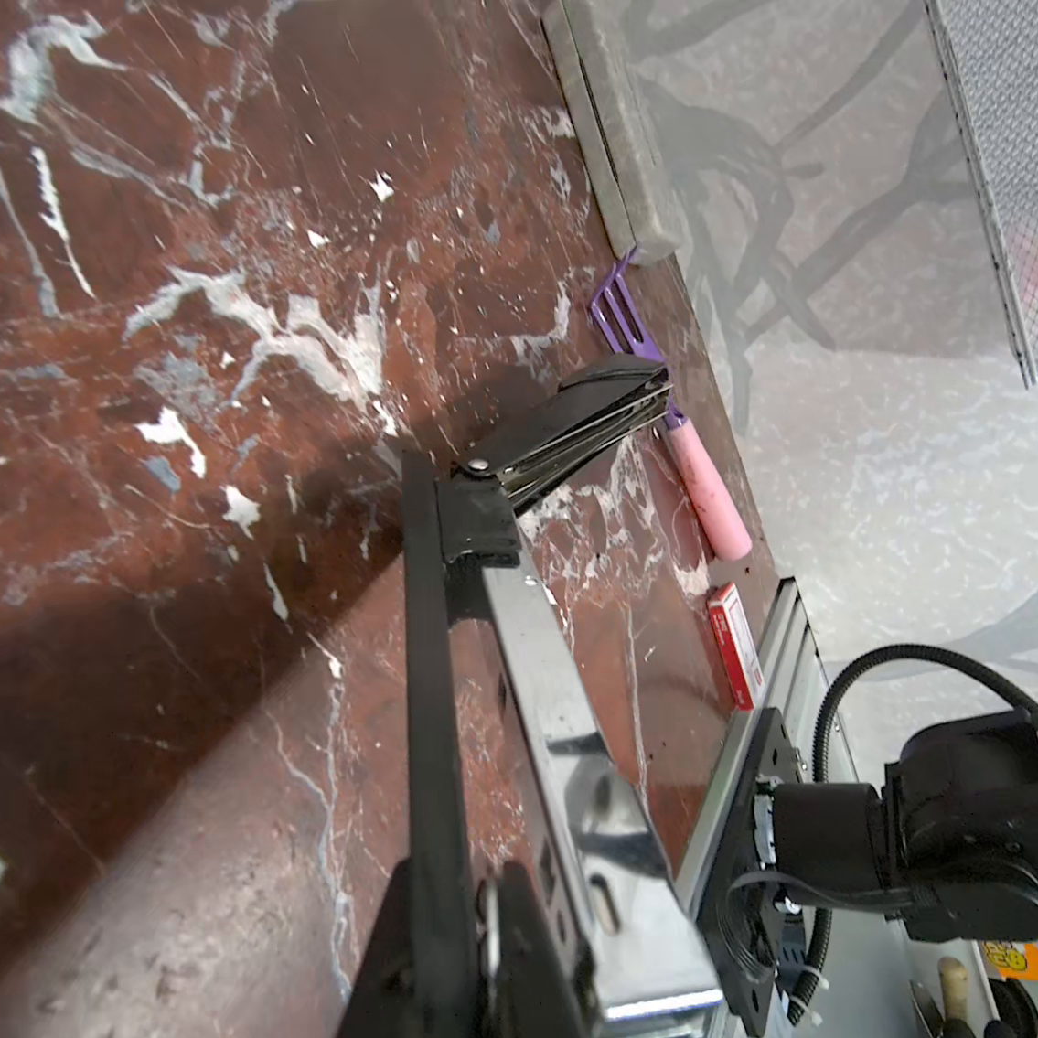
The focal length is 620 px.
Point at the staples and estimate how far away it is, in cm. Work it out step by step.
Position in the image: (732, 646)
Edges: (718, 588), (754, 708)
Span in pixels = sqrt((754 - 718)**2 + (708 - 588)**2) = 125 px
True span ~ 7.9 cm
Depth = focal length * true span / span in pixels = 620 * 7.9 / 125 = 39.2 cm
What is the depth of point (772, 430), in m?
0.60
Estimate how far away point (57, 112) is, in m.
0.14
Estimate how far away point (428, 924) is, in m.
0.07
